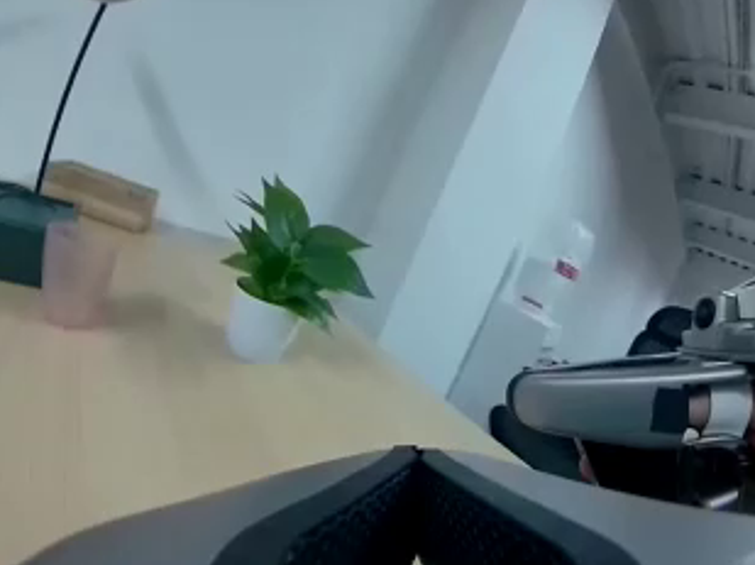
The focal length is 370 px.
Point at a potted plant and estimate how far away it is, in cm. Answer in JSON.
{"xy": [289, 262], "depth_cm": 38.5}
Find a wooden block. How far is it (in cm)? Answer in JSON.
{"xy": [103, 196], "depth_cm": 60.4}
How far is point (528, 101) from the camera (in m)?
1.198
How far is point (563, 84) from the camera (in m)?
1.287
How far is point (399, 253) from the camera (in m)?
1.156
